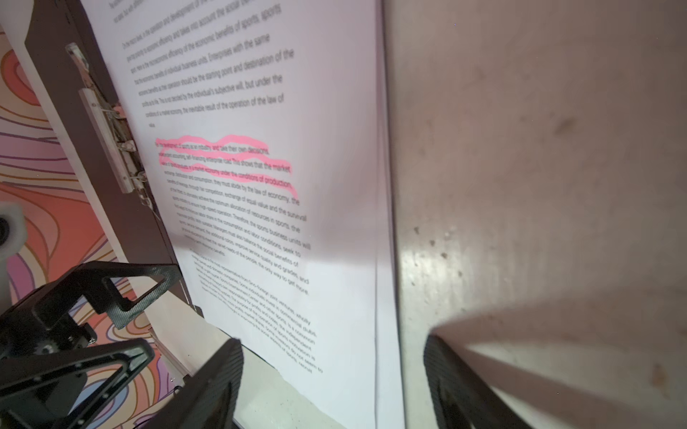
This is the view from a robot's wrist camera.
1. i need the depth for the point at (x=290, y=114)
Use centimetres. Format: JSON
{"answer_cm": 9.6}
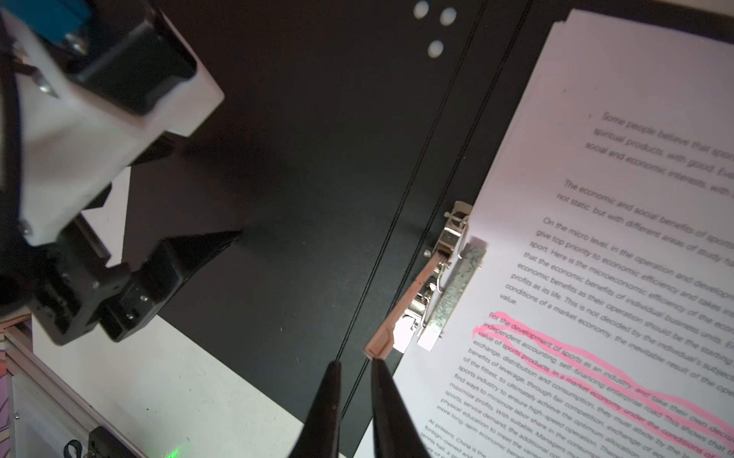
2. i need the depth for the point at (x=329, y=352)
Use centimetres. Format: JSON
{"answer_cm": 19.7}
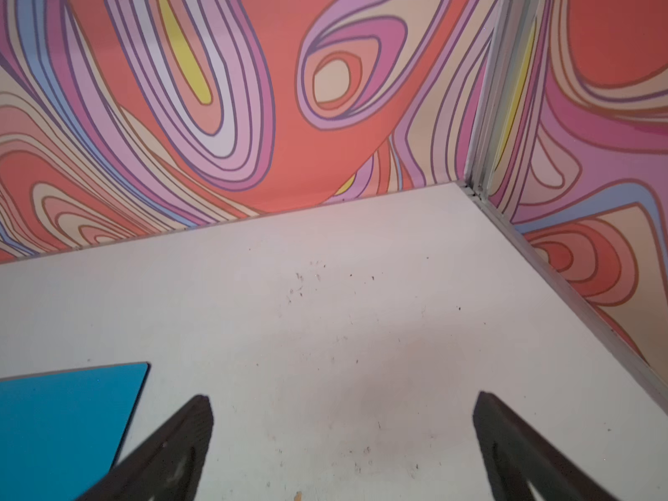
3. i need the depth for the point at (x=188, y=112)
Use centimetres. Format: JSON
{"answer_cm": 43.5}
